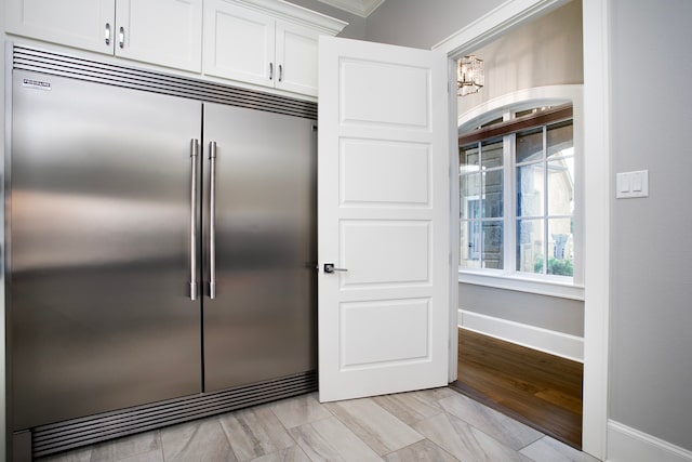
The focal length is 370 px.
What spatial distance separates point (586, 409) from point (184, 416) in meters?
2.01

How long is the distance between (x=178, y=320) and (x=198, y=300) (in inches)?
5.5

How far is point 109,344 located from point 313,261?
1146 mm

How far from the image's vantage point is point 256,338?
213 centimetres

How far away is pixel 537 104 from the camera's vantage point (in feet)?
10.9

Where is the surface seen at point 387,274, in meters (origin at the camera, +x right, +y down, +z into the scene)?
(0.26, 0.27, 2.29)

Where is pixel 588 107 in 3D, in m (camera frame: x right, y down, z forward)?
(1.12, -0.57, 1.68)

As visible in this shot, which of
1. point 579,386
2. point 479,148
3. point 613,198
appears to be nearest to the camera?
point 613,198

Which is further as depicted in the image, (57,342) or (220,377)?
(220,377)

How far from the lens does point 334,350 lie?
2.21 meters

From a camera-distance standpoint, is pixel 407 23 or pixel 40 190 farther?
pixel 407 23

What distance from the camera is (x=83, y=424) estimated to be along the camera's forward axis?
174 centimetres

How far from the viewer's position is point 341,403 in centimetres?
219

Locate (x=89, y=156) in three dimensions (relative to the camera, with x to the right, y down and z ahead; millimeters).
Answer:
(-1218, -354, 1734)

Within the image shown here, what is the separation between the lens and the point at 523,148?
363 centimetres

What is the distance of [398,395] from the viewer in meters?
2.29

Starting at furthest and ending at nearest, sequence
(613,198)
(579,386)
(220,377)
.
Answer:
(579,386), (220,377), (613,198)

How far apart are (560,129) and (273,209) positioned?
2.76 metres

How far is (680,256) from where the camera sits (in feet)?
4.70

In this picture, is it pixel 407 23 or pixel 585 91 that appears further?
pixel 407 23

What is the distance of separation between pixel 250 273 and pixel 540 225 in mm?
2781

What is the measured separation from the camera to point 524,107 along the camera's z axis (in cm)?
348

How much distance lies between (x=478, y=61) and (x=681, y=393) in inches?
95.2
